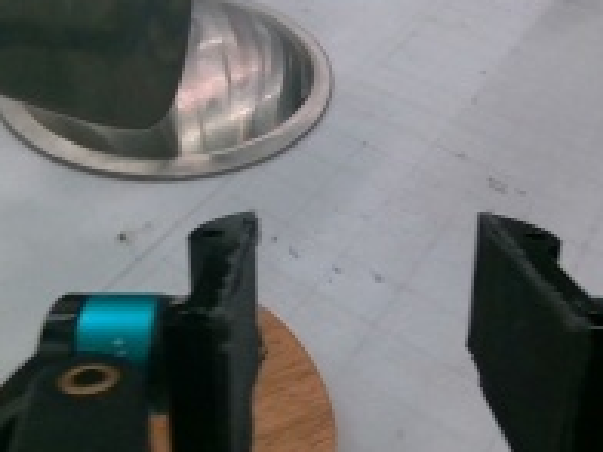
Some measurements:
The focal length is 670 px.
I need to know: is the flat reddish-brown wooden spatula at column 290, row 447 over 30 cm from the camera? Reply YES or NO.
NO
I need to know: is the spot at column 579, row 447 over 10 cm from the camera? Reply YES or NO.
NO
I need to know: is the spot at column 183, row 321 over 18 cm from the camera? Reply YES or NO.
NO
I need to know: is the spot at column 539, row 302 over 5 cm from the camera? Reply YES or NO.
YES
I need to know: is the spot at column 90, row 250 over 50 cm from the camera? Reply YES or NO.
NO
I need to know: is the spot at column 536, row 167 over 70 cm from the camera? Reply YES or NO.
NO
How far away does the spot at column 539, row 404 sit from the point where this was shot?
8.1 cm
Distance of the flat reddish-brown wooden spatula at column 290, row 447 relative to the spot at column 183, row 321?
11.0 cm
